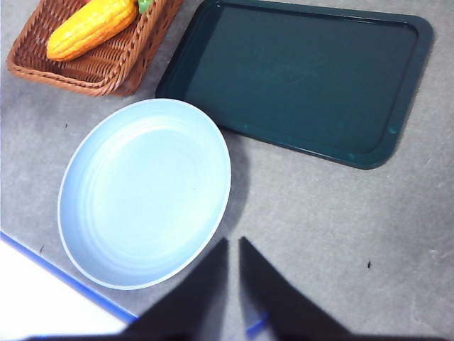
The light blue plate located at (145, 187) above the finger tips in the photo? Yes
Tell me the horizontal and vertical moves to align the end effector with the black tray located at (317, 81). Right by 85 millimetres, up by 38 millimetres
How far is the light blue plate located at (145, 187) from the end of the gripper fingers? 248 millimetres
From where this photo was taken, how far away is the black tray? 323 millimetres
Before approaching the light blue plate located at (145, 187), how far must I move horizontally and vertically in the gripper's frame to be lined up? Left by 96 millimetres, down by 74 millimetres
